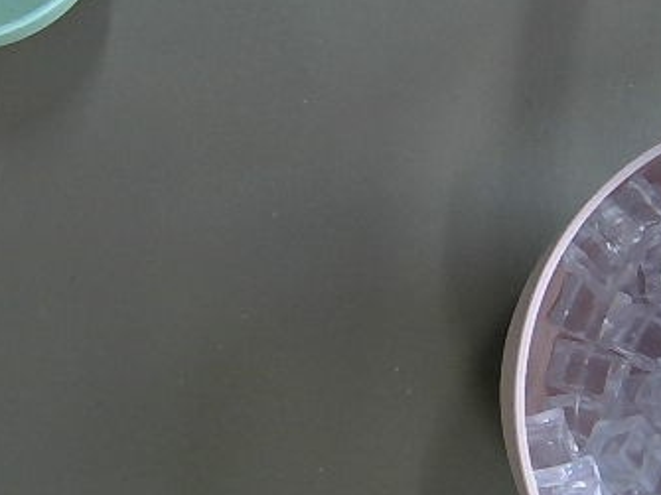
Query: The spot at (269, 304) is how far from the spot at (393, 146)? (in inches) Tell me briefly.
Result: 3.4 inches
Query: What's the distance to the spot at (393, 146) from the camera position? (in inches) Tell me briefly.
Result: Approximately 15.7 inches.
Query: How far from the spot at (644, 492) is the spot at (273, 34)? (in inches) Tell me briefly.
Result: 9.4 inches
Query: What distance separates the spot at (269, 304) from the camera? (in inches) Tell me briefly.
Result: The depth is 15.1 inches.
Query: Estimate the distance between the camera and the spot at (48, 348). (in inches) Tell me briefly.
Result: Close to 14.5 inches.
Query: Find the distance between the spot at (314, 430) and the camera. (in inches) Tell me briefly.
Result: I'd estimate 14.9 inches.
